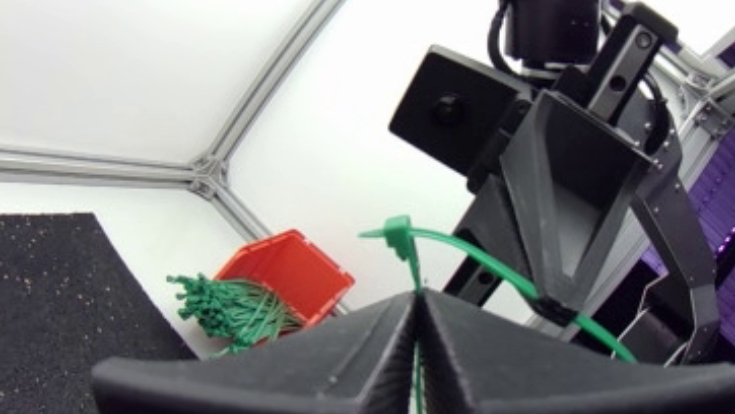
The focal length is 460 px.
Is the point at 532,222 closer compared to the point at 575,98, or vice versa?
the point at 532,222

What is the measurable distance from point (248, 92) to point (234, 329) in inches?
22.19

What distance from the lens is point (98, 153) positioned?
707 millimetres

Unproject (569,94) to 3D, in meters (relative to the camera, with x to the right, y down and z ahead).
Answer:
(0.077, -0.043, 0.160)

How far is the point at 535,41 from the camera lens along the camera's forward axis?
0.756ft

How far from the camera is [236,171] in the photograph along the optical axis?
983mm

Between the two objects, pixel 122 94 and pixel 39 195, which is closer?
pixel 39 195

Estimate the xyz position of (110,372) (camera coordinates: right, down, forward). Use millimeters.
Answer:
(-29, 18, 43)

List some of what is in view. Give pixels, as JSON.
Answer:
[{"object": "tie", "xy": [425, 372]}]

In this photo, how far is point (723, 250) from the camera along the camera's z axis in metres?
2.033

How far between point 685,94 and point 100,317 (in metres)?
0.946

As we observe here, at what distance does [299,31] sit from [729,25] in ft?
2.591

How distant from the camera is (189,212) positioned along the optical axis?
86.1 centimetres

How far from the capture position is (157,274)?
0.633 m

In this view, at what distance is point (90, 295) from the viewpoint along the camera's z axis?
1.595 feet

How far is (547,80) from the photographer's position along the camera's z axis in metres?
0.234

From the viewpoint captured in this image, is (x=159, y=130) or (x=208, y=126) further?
(x=208, y=126)

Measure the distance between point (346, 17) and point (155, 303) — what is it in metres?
0.656
